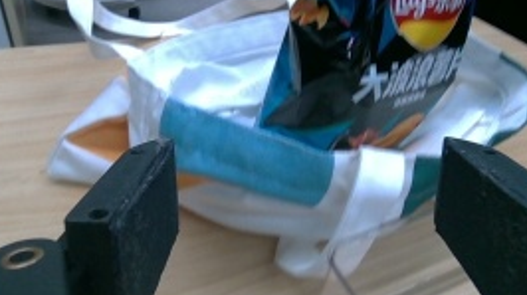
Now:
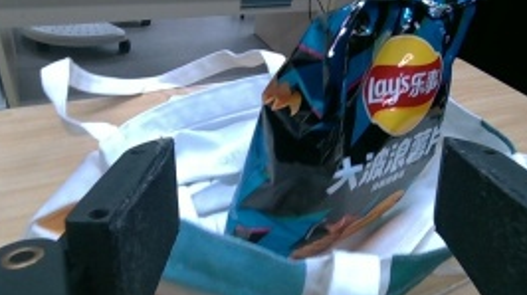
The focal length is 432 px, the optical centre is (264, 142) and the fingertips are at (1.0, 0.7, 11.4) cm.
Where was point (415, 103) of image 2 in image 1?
[440, 19]
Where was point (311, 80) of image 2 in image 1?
out of view
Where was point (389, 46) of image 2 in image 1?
out of view
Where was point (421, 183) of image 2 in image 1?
[438, 113]
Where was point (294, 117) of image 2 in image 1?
[321, 30]
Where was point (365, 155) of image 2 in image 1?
[391, 64]
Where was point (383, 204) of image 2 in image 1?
[403, 126]
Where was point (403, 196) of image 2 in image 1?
[421, 123]
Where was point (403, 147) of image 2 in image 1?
[426, 64]
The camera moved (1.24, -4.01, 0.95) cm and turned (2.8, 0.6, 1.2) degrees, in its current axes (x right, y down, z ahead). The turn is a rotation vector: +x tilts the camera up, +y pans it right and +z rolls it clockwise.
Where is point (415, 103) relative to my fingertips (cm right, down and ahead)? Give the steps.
Same point in image 1: (440, 19)
Lens distortion: small
With the camera's turn undone = (440, 19) rotated by (-2.8, -0.6, -1.2) degrees = (430, 38)
Disparity in y = 38 - 103 = -65 px
Pixels from centre = 38 - 142 = -104 px
Depth = (focal length * move down - pixels from centre * move ahead) / disparity = (432 * (-4.01) - (-104) * 0.95) / (-65) = (-1732.32 - (-98.8)) / (-65) = -1633.52 / (-65) = 25.1 cm
Right of the camera = (x - centre x) * depth / focal length = (415 - 264) * 25.1 / 432 = 8.8 cm
Down from the camera = (y - centre y) * depth / focal length = (103 - 142) * 25.1 / 432 = -2.3 cm
From the fingertips = (right, down, depth) - fingertips = (8.8, -2.3, 25.1) - (1.0, 0.7, 11.4) = (7.8, -3.0, 13.7) cm
Would the fingertips close on that exact spot? no
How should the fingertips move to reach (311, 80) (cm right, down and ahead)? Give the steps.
Same point in image 1: out of view, so can't triangulate
Depth by eye ≈ 23.2 cm
Right of the camera = (x - centre x) * depth / focal length = (311 - 264) * 23.2 / 432 = 2.5 cm
Down from the camera = (y - centre y) * depth / focal length = (80 - 142) * 23.2 / 432 = -3.3 cm
From the fingertips = (right, down, depth) - fingertips = (2.5, -3.3, 23.2) - (1.0, 0.7, 11.4) = (1.5, -4.0, 11.8) cm
Would the fingertips close on that exact spot? no
